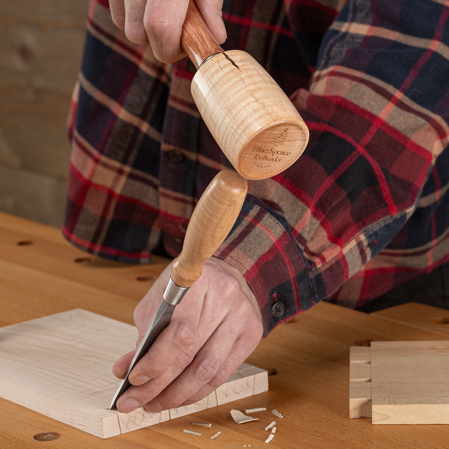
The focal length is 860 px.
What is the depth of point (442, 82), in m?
0.99
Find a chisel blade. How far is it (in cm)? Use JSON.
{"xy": [146, 344], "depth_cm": 78.4}
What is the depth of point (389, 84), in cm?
97.3
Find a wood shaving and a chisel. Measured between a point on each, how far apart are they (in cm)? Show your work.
Wood shaving: at (241, 417), depth ≈ 79.4 cm
Chisel: at (194, 252), depth ≈ 72.6 cm
Gap in the image plane ≈ 16.0 cm
Depth gap = 79.4 - 72.6 = 6.8 cm
Straight-line distance = sqrt(gap in the image plane^2 + depth gap^2) = sqrt(16.0^2 + 6.8^2) = 17.4 cm
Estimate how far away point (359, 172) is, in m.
0.94
